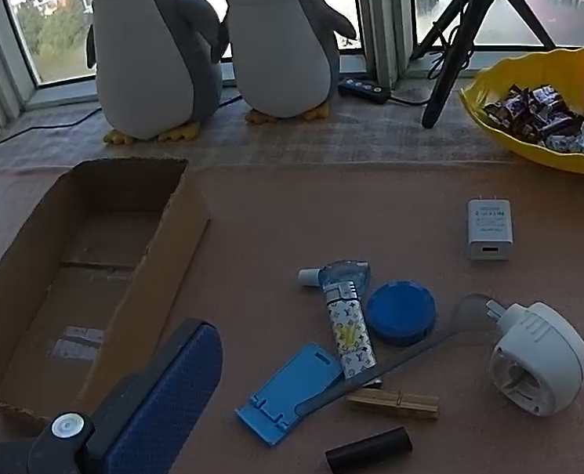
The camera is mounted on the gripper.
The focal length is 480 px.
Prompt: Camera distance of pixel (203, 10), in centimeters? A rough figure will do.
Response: 52

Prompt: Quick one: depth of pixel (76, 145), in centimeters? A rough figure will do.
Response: 66

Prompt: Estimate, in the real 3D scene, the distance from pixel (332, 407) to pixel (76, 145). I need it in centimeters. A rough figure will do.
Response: 54

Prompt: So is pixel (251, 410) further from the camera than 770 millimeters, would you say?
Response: No.

